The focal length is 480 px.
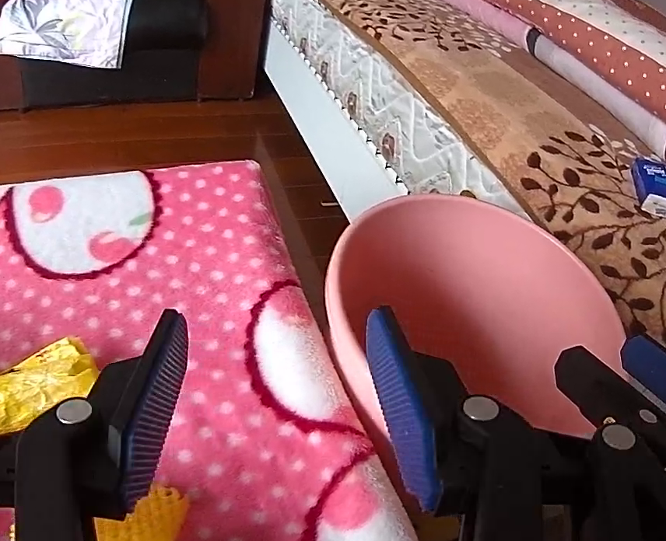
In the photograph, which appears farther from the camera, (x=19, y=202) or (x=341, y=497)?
(x=19, y=202)

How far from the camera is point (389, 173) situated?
2.652ft

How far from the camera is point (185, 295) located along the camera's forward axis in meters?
0.298

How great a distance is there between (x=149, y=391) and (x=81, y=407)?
1.5cm

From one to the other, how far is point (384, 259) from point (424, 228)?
0.043m

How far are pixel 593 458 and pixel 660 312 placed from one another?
1.329ft

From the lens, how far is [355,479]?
23.1 centimetres

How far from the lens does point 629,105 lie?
58.5 centimetres

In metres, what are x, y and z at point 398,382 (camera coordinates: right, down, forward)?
(0.014, 0.024, 0.099)

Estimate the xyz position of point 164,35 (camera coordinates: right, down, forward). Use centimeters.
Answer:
(-45.7, -64.0, 114.3)

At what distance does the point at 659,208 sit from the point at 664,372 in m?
0.375

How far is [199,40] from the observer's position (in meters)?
1.205

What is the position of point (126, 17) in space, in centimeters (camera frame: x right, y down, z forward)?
(-54.3, -66.3, 105.7)

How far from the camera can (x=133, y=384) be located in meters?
0.087

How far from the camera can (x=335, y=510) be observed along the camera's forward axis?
222 millimetres

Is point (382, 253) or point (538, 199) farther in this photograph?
point (538, 199)

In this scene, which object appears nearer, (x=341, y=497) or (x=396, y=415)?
(x=396, y=415)

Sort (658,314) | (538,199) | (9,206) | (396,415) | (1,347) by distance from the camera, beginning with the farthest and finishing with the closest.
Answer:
(538,199) → (658,314) → (9,206) → (1,347) → (396,415)

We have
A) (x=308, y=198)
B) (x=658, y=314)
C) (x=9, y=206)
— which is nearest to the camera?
(x=9, y=206)

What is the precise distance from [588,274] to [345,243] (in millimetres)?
203

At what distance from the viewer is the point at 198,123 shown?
130.2 cm

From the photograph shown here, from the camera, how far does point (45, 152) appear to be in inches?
43.05

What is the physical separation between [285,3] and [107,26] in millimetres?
488
